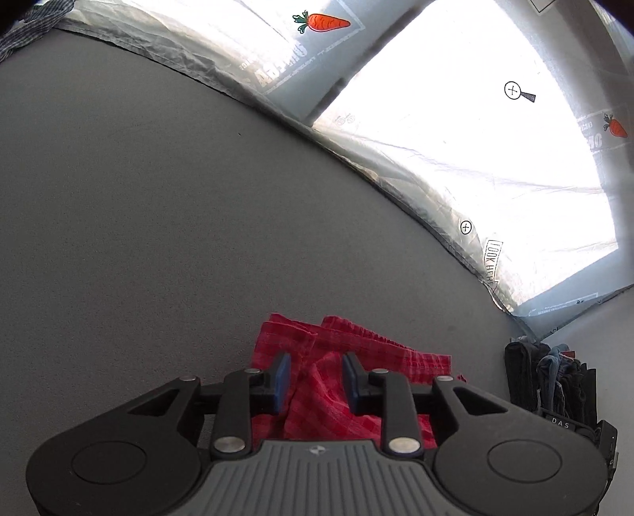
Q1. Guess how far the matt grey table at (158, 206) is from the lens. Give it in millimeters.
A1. 192 mm.

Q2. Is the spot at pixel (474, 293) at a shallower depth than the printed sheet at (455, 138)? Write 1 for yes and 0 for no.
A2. 0

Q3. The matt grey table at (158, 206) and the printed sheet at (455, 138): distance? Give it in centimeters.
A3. 43.4 cm.

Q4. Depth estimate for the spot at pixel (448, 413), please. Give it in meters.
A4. 0.073 m.

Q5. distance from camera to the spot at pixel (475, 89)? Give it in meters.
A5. 0.311 m.

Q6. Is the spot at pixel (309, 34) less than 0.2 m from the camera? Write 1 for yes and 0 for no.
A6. 0

